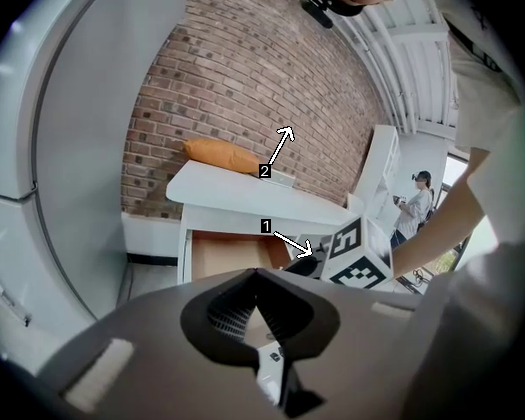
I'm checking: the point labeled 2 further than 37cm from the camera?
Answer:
yes
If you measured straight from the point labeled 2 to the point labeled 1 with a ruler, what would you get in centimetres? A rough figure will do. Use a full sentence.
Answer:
Going straight from the point labeled 2 to the point labeled 1 covers 87cm.
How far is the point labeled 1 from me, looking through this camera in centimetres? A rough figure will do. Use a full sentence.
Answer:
The camera is separated from the point labeled 1 by 24cm.
